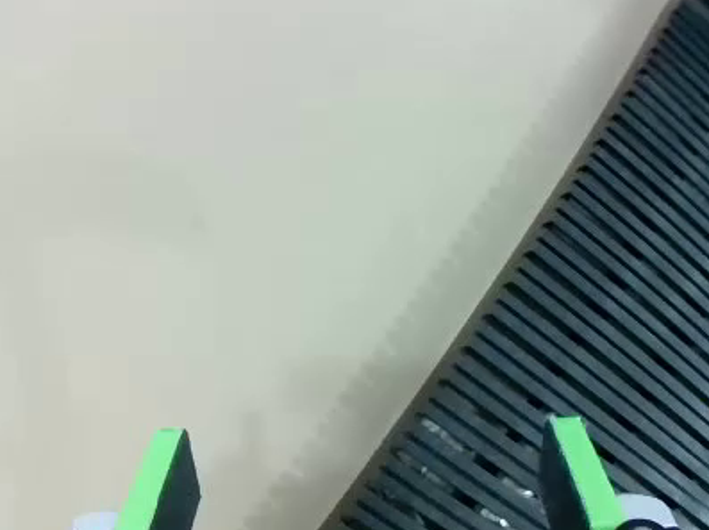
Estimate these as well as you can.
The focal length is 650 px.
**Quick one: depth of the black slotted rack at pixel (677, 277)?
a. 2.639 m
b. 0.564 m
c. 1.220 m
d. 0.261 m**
d.

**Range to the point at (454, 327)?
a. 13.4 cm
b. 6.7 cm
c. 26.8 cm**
c.

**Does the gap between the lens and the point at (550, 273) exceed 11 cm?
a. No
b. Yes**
b.

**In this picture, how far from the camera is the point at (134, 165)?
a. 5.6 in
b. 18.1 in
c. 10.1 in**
c.

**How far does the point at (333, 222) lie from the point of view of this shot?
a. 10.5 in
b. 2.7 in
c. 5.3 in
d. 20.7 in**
a.

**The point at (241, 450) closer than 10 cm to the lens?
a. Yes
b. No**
b.

